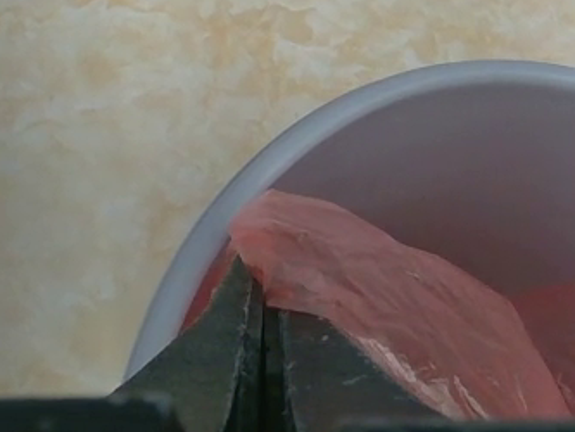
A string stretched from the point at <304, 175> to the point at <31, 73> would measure 308 mm.
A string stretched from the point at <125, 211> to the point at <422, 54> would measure 241 mm.
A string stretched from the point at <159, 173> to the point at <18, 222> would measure 90 mm.
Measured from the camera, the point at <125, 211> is 456 mm away.
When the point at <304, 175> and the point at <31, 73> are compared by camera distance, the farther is the point at <31, 73>.
